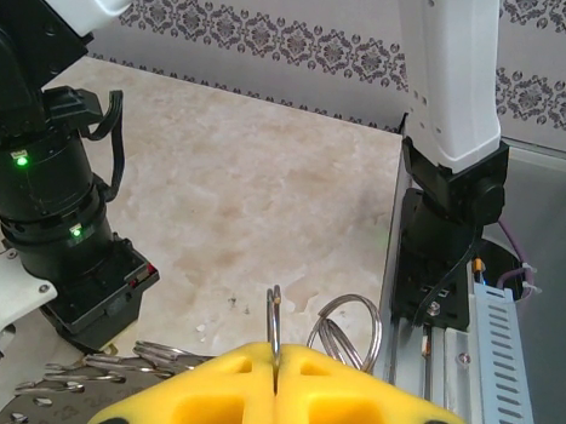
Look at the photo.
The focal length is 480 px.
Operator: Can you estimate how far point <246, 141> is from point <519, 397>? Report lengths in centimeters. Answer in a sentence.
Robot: The distance of point <519, 397> from point <246, 141> is about 42.1 centimeters.
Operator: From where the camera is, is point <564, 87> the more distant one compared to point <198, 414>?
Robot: yes
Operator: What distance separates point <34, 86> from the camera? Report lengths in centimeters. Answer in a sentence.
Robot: From the lens, point <34, 86> is about 20.5 centimeters away.
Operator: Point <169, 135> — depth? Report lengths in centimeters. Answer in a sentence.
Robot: Relative to the camera, point <169, 135> sits at a depth of 62.0 centimeters.
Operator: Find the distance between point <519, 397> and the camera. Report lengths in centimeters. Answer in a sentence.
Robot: The camera is separated from point <519, 397> by 39.5 centimeters.
